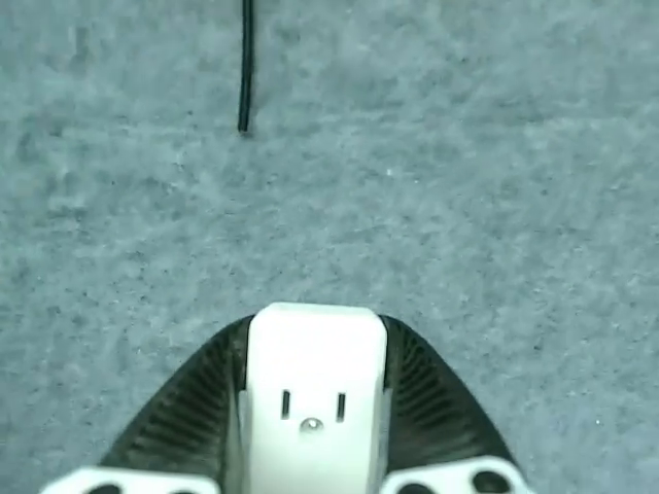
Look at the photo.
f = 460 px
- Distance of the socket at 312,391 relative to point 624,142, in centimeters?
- around 14.8 cm
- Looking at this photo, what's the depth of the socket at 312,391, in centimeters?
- around 10.8 cm
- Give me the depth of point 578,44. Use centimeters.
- around 16.5 cm
